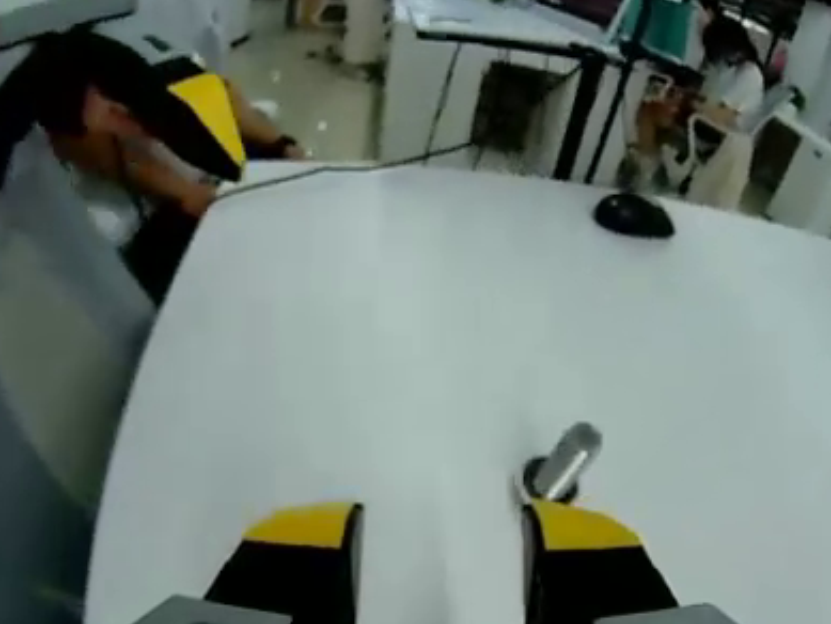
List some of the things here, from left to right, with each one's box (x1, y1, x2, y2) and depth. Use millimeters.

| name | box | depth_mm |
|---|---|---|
| silver metal cylinder | [526, 423, 602, 500] | 218 |
| black computer mouse | [594, 192, 675, 239] | 468 |

